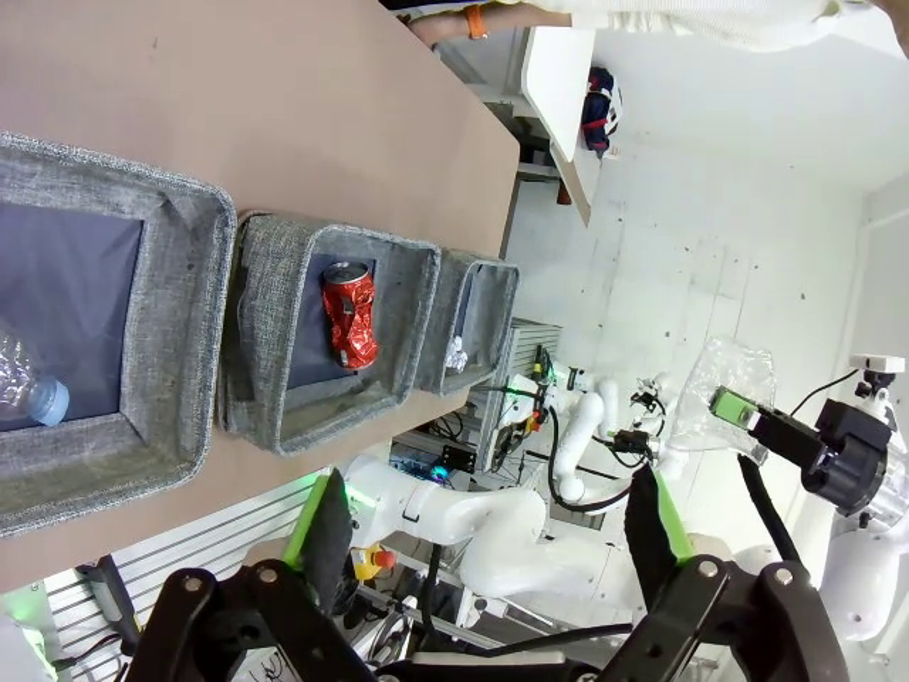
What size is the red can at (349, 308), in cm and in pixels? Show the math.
Physical span: about 12.8 cm
Endpoints: (346, 261), (354, 368)
Apparent span = sqrt((354 - 346)^2 + (368 - 261)^2) = 107 px
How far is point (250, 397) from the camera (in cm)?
45.4
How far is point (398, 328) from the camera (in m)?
0.695
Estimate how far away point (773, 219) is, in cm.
308.5
